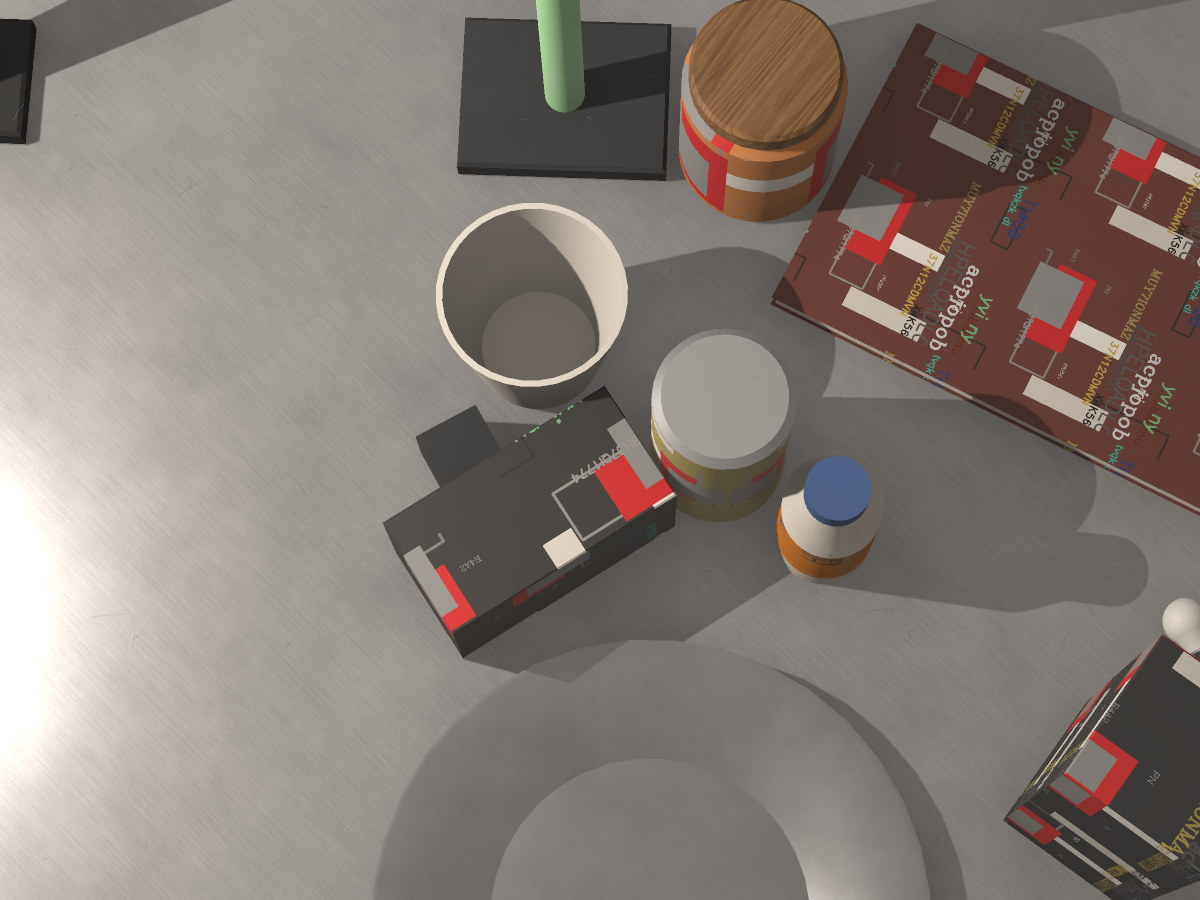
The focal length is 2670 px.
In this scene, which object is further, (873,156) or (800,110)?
(873,156)

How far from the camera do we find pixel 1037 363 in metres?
1.321

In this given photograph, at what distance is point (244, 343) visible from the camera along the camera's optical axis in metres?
1.342

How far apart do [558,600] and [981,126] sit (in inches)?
12.65

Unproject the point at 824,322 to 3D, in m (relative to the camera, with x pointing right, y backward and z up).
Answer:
(0.111, -1.327, 0.063)

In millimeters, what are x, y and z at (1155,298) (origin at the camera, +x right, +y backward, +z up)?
(276, -1328, 75)

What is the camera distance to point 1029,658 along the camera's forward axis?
4.262 ft

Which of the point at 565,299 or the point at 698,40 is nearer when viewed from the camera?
the point at 698,40

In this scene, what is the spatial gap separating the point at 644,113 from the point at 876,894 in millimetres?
405

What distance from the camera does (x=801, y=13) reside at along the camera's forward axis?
1.257 m

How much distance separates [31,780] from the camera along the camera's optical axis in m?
1.292

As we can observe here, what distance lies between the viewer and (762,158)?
1.260m

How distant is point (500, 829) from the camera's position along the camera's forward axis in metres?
1.277

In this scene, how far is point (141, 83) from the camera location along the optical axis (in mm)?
1376

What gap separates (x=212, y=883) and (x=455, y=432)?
0.245m

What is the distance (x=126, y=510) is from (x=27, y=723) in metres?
0.114
